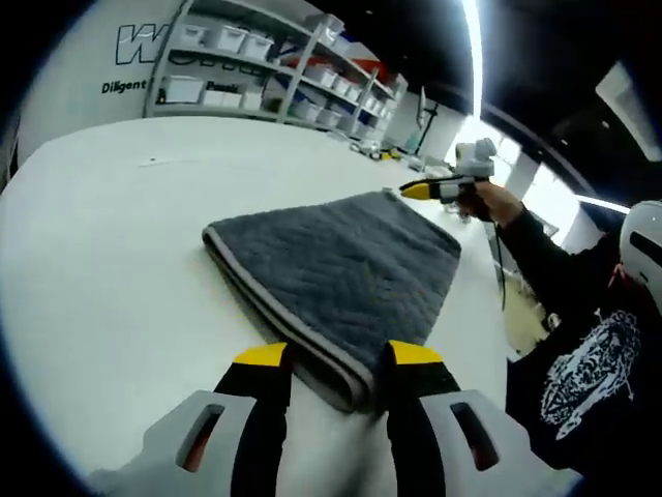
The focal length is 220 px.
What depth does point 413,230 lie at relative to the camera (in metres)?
0.307

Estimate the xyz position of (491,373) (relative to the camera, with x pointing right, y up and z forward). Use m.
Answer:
(0.168, -0.134, 0.161)

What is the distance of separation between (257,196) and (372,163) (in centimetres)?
79.4

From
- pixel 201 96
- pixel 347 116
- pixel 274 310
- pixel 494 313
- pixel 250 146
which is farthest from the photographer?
pixel 347 116

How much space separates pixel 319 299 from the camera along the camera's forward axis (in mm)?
144

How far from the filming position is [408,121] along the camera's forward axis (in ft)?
14.885

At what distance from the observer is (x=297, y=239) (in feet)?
0.634

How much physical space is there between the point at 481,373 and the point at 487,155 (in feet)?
1.067

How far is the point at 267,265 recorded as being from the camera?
0.501ft

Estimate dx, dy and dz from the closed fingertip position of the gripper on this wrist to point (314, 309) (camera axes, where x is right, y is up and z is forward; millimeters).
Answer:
(-10, 12, 10)

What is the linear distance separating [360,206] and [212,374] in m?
0.267

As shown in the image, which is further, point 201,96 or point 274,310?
point 201,96

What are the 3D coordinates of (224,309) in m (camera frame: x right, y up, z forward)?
(-0.075, -0.042, 0.132)

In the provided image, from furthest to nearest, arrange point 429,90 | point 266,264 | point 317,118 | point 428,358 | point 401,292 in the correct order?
1. point 429,90
2. point 317,118
3. point 401,292
4. point 266,264
5. point 428,358

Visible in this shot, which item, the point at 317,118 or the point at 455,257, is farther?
the point at 317,118

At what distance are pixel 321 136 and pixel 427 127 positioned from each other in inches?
55.16

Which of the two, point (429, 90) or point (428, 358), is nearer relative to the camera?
point (428, 358)

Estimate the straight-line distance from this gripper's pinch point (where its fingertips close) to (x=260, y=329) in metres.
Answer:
0.048

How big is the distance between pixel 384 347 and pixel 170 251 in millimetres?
181

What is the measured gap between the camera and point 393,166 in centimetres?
118.7

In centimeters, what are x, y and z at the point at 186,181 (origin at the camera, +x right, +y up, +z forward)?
(-20.4, 9.1, 24.2)

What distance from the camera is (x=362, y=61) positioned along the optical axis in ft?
9.552

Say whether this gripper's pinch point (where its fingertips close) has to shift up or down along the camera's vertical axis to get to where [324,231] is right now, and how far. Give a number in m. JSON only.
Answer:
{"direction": "up", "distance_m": 0.067}

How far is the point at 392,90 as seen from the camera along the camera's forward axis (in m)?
3.728

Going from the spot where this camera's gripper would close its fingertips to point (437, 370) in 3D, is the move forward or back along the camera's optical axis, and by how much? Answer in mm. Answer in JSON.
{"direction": "back", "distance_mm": 48}

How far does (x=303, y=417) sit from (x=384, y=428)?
5.2cm

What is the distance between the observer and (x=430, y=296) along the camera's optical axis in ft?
0.656
